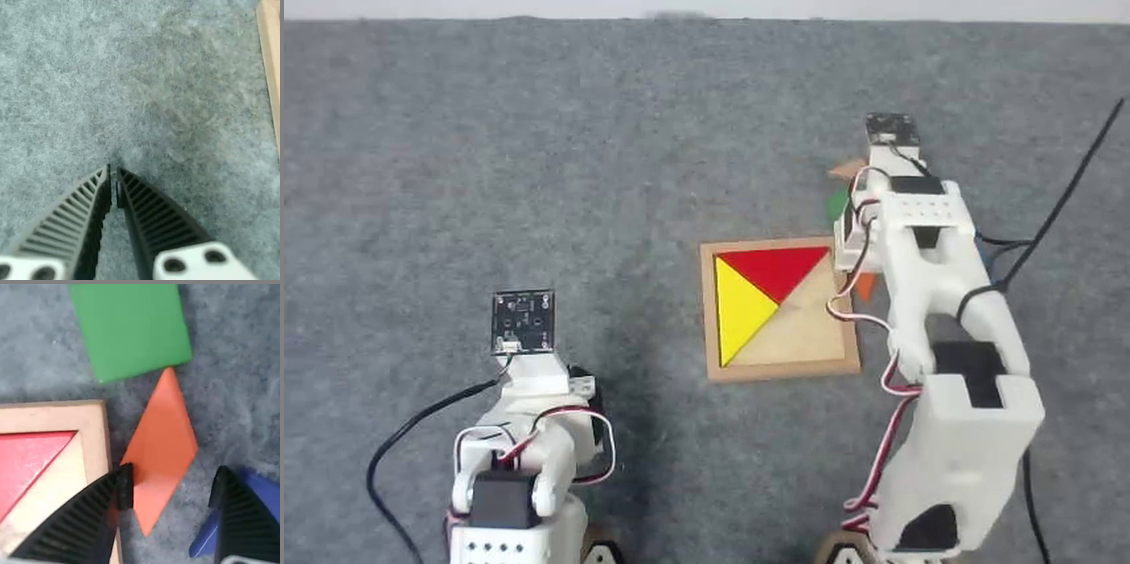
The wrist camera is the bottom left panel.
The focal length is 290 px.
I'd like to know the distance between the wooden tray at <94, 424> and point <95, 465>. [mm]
Around 17 mm, point to point.

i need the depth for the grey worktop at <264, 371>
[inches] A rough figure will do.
That's 4 in.

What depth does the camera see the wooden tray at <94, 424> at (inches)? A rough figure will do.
It's 4 in away.

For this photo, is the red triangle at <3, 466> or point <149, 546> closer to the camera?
It's the red triangle at <3, 466>.

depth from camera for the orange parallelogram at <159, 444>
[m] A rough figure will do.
Looks like 0.11 m.

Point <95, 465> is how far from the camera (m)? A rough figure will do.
The depth is 0.11 m.

